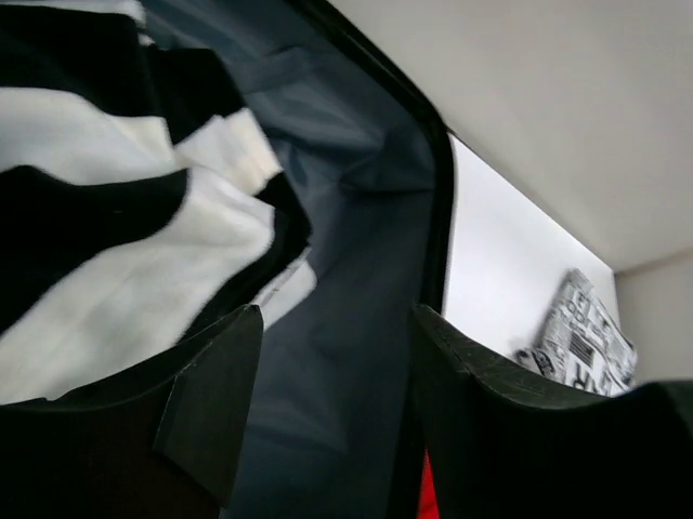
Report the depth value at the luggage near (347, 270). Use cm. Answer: 38
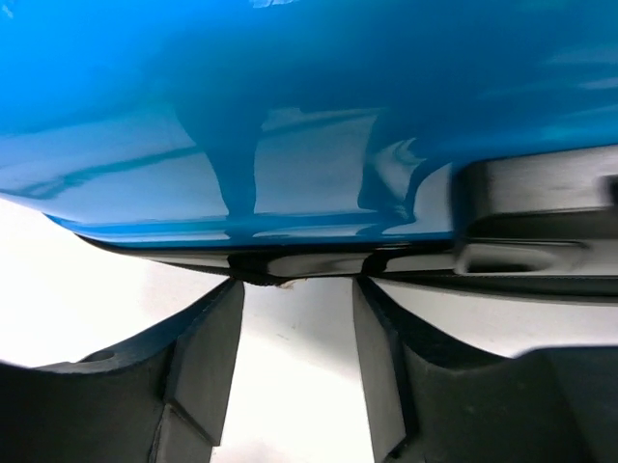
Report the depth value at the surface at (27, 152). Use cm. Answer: 8
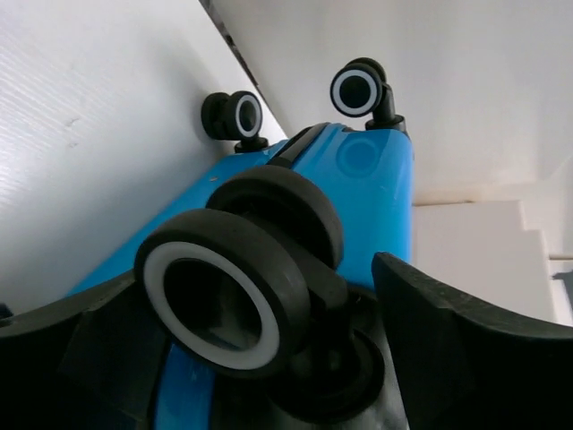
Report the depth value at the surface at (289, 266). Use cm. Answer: 9
